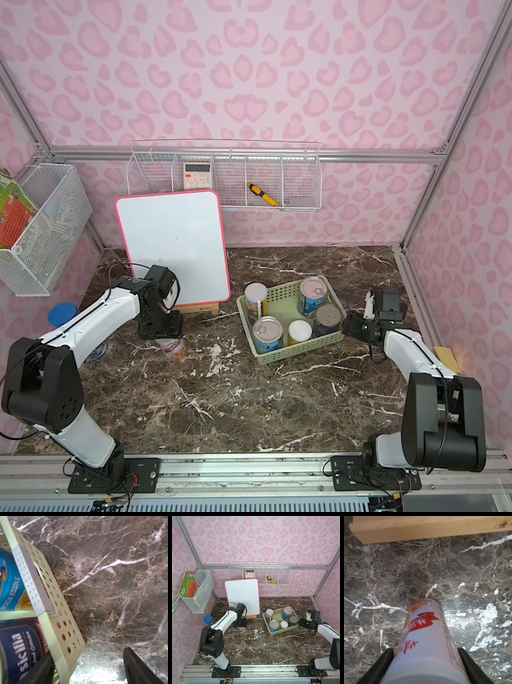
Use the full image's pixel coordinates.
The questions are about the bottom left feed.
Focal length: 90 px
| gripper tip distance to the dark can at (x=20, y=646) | 0.06 m |
